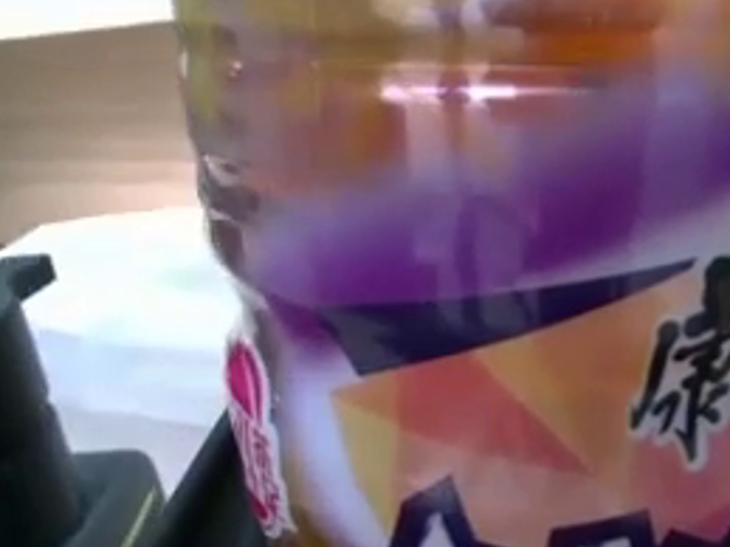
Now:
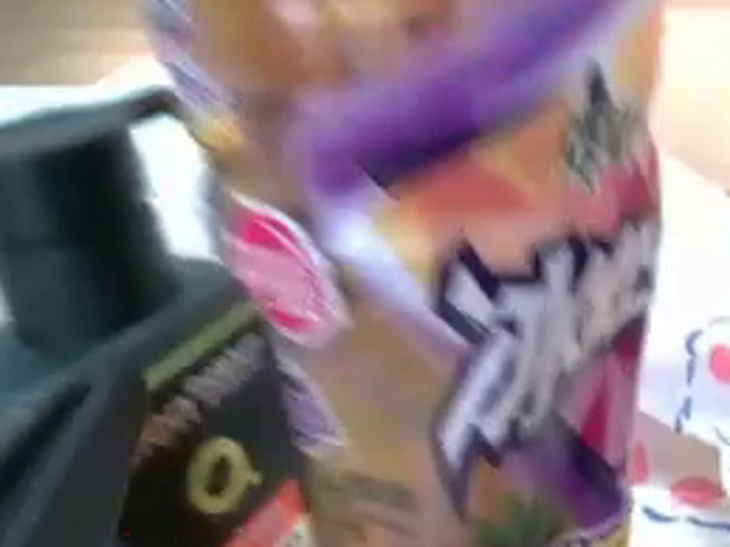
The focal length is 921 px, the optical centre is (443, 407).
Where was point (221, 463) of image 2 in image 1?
out of view
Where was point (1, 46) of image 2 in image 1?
out of view
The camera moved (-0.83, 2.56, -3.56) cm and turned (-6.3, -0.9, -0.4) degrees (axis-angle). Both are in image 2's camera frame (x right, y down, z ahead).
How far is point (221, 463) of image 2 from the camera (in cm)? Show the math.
In image 1: out of view, so can't triangulate
Estimated depth ≈ 18.5 cm
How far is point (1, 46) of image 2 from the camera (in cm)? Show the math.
In image 1: out of view, so can't triangulate
Estimated depth ≈ 53.3 cm
